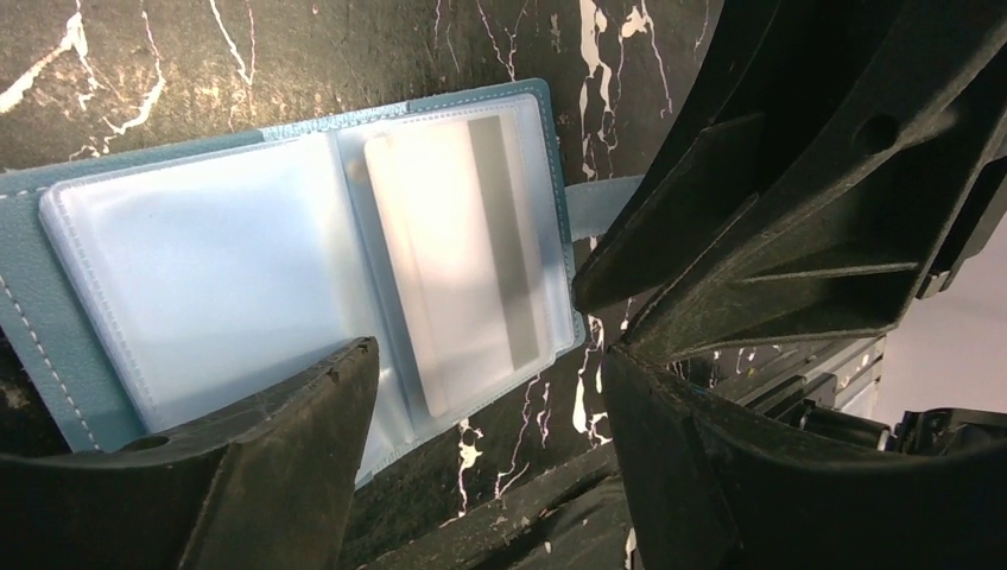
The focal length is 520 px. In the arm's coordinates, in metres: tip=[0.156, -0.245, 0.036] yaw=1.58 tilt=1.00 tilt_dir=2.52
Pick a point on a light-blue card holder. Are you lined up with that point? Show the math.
Light-blue card holder: at (208, 255)
Where the gripper would land if lowered vertically: (449, 340)
Error right in the picture ≈ -0.067 m
Error up in the picture ≈ 0.030 m
Picture right, in the arm's axes = (cos(yaw), sin(yaw)) = (cos(1.58), sin(1.58)) = (-0.009, 1.000)
Picture up, in the arm's axes = (-sin(yaw), cos(yaw)) = (-1.000, -0.009)
Move = error right × picture right + error up × picture up = -0.067 × (-0.009, 1.000) + 0.030 × (-1.000, -0.009) = (-0.029, -0.067) m
New position = tip + move = (0.156, -0.245) + (-0.029, -0.067) = (0.127, -0.312) m
Length of the move = √((-0.029)² + (-0.067)²) = 0.073 m
Lined up (within 0.02 m)? 0.073 ≥ 0.02, so no
